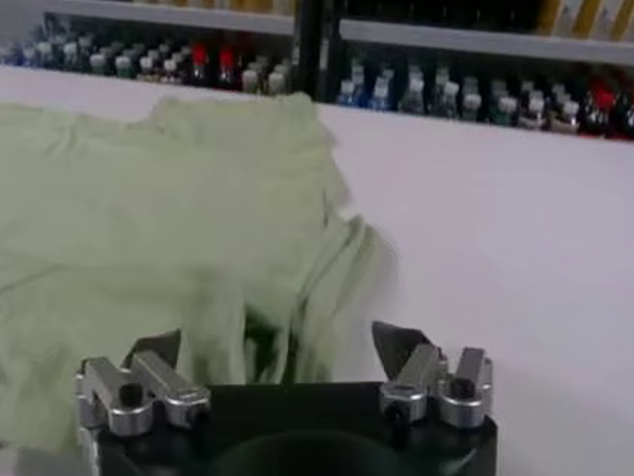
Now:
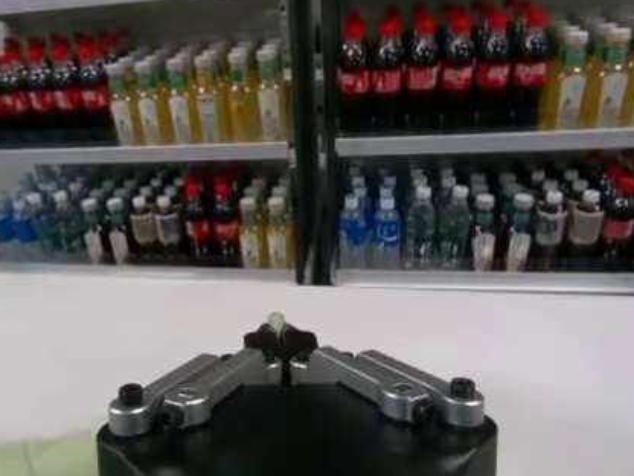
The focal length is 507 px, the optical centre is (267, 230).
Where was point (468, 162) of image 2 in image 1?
[465, 65]
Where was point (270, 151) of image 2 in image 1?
[277, 26]
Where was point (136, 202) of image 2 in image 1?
[143, 62]
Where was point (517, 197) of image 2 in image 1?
[502, 100]
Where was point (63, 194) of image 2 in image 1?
[72, 47]
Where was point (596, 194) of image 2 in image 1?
[575, 106]
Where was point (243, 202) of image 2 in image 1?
[245, 74]
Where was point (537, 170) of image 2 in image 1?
[527, 80]
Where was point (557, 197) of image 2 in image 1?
[538, 105]
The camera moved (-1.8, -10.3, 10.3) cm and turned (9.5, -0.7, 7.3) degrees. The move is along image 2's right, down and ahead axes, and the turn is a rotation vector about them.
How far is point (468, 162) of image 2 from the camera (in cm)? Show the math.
In image 1: (465, 65)
Lens distortion: small
Corrected for the turn = (465, 65) rotated by (-9.5, 0.7, -7.3) degrees = (447, 130)
Disparity in y = 130 − 162 = -32 px
Pixels from centre = 130 − 230 = -100 px
Depth = (focal length × move down − pixels from centre × move ahead) / disparity = (507 × (-10.3) − (-100) × 10.3) / (-32) = (-5222.1 − (-1030)) / (-32) = -4192.1 / (-32) = 131.0 cm
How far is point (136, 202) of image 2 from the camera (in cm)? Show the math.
In image 1: (143, 62)
Lens distortion: small
Corrected for the turn = (143, 62) rotated by (-9.5, 0.7, -7.3) degrees = (140, 167)
Disparity in y = 167 − 202 = -35 px
Pixels from centre = 167 − 230 = -63 px
Depth = (focal length × move down − pixels from centre × move ahead) / disparity = (507 × (-10.3) − (-63) × 10.3) / (-35) = (-5222.1 − (-648.9)) / (-35) = -4573.2 / (-35) = 130.7 cm
